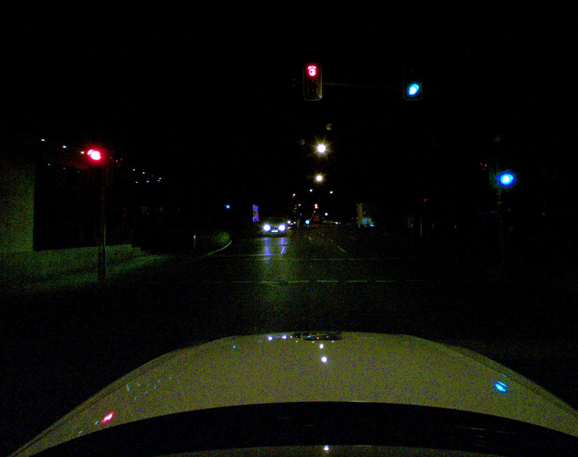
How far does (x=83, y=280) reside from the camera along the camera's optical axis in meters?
7.92

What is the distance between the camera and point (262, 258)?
12.0 metres

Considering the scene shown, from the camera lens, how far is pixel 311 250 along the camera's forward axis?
1454 cm

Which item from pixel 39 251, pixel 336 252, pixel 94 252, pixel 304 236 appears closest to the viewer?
pixel 39 251

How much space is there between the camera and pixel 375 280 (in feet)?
23.7

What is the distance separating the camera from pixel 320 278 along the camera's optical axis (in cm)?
756

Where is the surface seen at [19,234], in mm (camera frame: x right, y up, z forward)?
(-6094, -127, 7531)

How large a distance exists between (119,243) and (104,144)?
3.30m

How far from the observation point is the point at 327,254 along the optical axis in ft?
42.4

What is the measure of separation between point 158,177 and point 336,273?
24.5 ft

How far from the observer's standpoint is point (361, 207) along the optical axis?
3186 centimetres

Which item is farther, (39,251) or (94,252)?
(94,252)

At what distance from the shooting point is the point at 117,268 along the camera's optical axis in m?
9.51

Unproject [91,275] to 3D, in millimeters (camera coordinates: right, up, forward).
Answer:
(-5090, -1191, 8510)

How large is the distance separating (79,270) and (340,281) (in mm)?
7268

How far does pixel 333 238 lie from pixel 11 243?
17.6 meters

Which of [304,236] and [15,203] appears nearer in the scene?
[15,203]

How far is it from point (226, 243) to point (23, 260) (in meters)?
9.79

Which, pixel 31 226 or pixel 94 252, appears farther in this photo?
pixel 94 252

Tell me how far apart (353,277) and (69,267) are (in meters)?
7.65

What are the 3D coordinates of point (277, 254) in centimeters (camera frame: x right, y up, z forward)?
(-42, -107, 1300)

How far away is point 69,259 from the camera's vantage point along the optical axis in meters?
8.93

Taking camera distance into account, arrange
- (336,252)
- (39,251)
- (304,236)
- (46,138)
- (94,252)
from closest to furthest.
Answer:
(46,138) → (39,251) → (94,252) → (336,252) → (304,236)
